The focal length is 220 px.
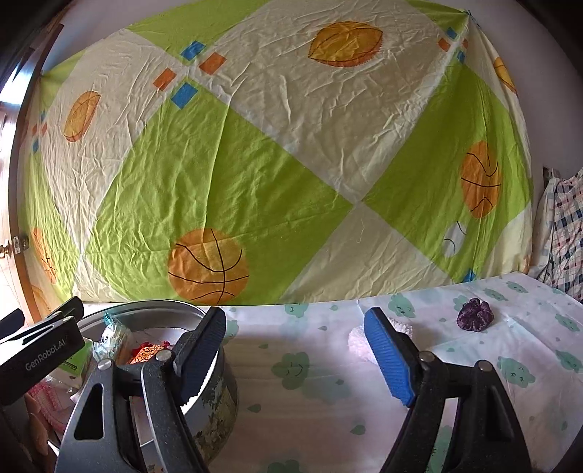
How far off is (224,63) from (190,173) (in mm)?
195

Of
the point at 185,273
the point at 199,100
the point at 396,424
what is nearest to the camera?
the point at 396,424

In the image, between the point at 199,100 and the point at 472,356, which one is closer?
the point at 472,356

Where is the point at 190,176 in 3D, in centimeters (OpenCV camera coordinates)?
(-15.7, -11.2, 30.2)

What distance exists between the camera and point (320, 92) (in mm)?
275

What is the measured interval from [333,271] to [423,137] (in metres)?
0.288

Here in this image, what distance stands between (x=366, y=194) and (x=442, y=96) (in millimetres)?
260

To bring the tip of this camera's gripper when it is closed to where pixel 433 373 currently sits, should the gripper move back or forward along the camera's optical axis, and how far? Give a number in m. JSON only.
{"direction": "back", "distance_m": 0.070}

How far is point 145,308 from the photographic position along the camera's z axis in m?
0.281

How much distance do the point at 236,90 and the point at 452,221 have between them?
17.40 inches

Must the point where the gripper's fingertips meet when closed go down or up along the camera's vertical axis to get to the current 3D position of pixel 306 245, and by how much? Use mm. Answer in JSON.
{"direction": "up", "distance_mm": 44}

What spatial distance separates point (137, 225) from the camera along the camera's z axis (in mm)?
317

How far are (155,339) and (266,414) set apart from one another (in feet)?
0.697

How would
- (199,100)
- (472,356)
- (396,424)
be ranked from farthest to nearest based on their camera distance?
(199,100)
(472,356)
(396,424)

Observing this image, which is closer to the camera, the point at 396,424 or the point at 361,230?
the point at 396,424

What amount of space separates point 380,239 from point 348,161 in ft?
0.473

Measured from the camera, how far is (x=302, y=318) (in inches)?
13.53

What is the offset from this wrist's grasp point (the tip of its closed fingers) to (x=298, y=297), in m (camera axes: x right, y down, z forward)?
(0.007, 0.048, 0.266)

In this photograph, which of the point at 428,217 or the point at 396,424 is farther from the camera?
the point at 428,217

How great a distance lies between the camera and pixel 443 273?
377 mm

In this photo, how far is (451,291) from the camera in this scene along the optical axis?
0.346 metres

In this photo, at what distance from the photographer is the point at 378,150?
11.92 inches

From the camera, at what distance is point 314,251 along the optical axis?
36.3 centimetres

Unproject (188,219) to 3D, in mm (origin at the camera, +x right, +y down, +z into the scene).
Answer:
(-165, -48, 319)

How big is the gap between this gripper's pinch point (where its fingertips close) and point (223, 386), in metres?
0.104

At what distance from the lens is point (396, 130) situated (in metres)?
0.292

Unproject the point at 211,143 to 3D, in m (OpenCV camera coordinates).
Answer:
(-0.123, -0.159, 0.290)
